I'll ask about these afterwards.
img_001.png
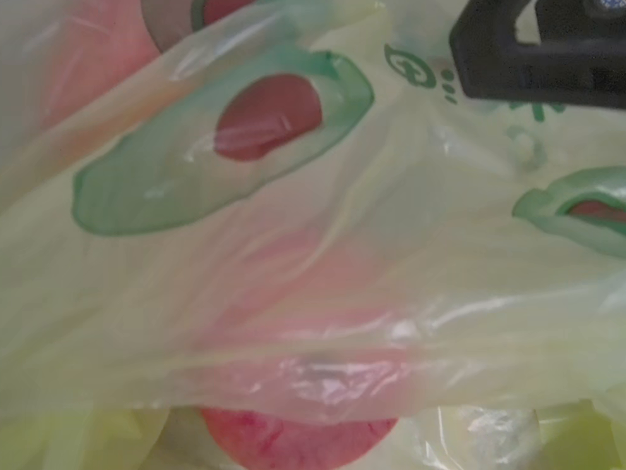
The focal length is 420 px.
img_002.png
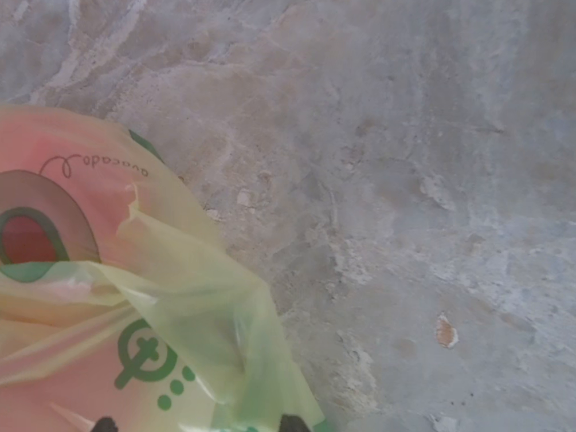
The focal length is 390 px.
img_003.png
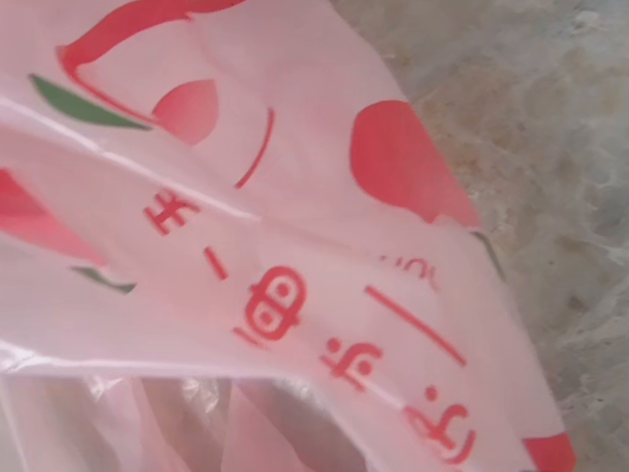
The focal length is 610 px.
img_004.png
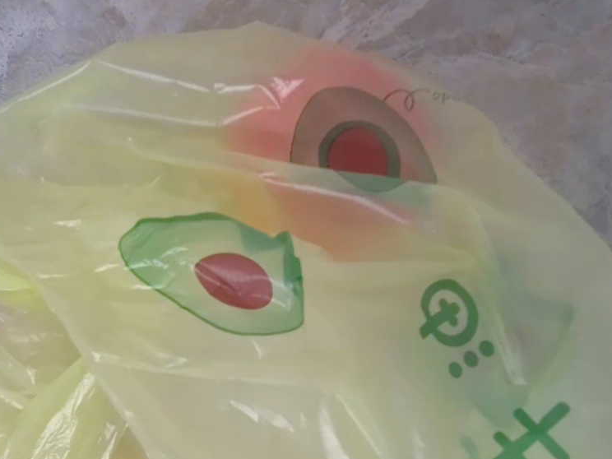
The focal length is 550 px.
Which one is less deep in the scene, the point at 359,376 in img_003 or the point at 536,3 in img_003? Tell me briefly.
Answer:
The point at 359,376 in img_003 is closer to the camera.
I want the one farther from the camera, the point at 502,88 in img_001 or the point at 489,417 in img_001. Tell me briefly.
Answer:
The point at 489,417 in img_001, by depth.
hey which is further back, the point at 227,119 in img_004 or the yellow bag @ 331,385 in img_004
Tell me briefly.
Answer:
That's the point at 227,119 in img_004.
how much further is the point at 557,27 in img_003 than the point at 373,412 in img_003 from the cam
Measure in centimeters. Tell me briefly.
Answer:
Depth difference is 6.7 cm.
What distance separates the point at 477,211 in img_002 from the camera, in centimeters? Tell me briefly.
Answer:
The point at 477,211 in img_002 sits about 16.7 cm away.
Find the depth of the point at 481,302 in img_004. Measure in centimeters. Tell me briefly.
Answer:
That's 14.9 cm.
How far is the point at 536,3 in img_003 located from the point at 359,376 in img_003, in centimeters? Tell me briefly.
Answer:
About 13.4 cm, straight-line.
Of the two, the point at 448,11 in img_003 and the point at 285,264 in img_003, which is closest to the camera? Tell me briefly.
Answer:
Pretty sure it's the point at 285,264 in img_003.
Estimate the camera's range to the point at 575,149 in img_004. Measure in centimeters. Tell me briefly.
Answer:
That's 23.1 cm.
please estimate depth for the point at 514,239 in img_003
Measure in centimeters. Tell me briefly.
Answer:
Somewhere near 22.1 cm.
